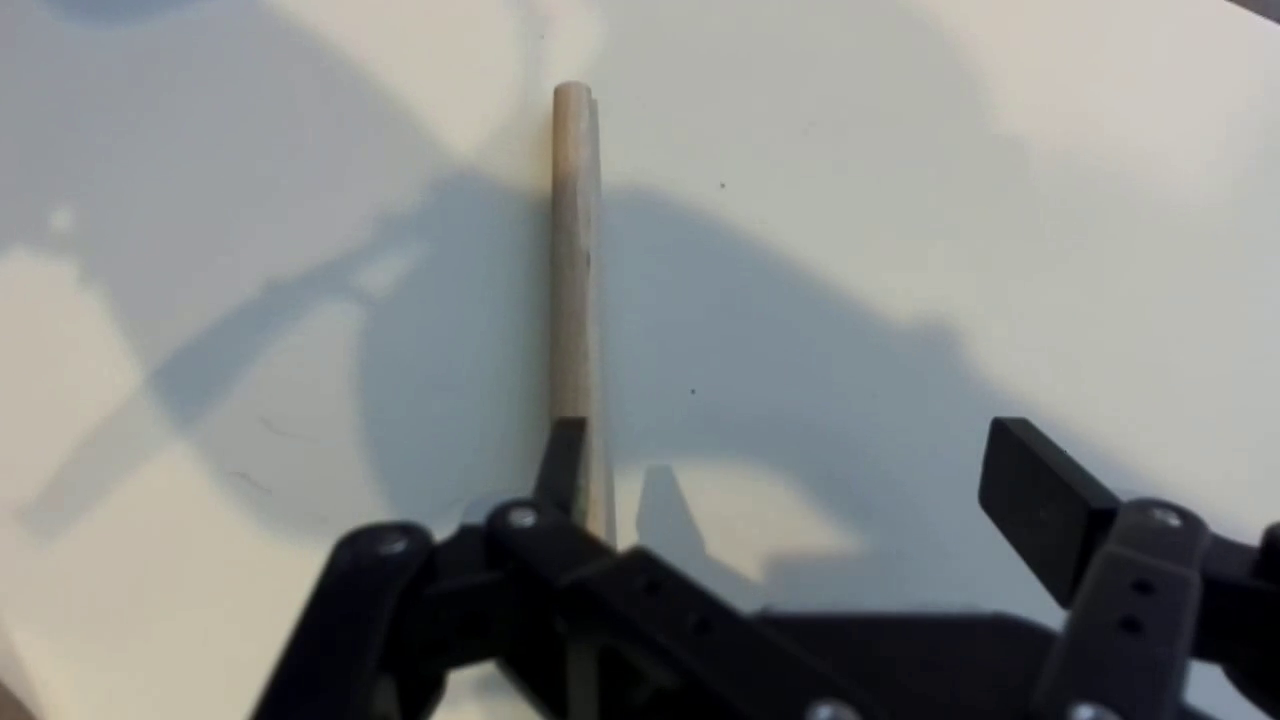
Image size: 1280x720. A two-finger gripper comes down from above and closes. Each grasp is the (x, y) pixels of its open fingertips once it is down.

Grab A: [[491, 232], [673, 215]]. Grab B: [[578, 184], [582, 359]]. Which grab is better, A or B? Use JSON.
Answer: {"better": "A", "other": "too_narrow"}

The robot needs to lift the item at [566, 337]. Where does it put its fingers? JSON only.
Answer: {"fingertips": [[526, 247], [634, 235]]}

